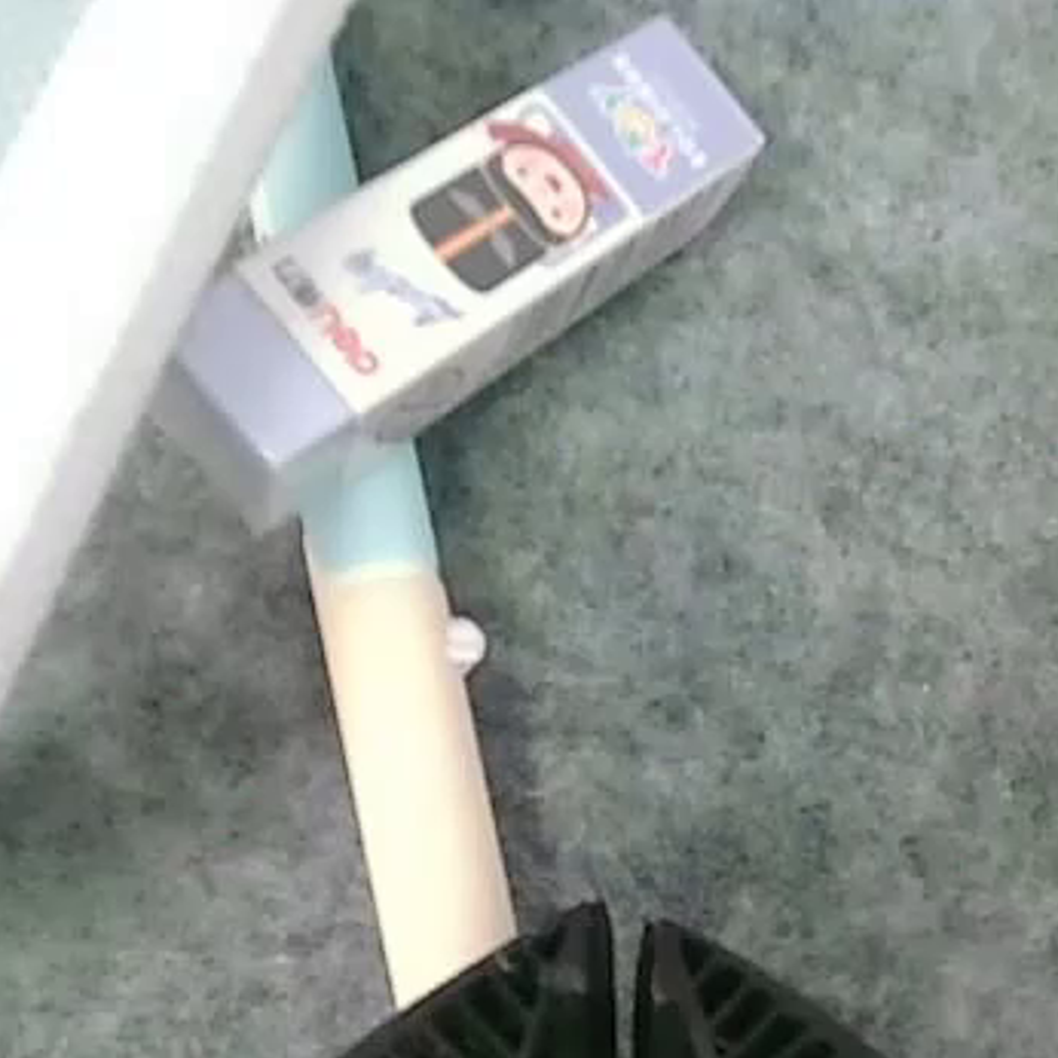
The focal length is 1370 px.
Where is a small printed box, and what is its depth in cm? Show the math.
Location: (392, 304)
Opposite edges: (185, 442), (719, 85)
Span in pixels = √((719 − 185)² + (442 − 85)²) = 642 px
True span ≈ 6.1 cm
Distance from the camera = focal length × true span / span in pixels = 1370 × 6.1 / 642 = 13.0 cm
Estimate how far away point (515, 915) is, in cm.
13.9
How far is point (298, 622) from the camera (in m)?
0.142
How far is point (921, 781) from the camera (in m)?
0.144
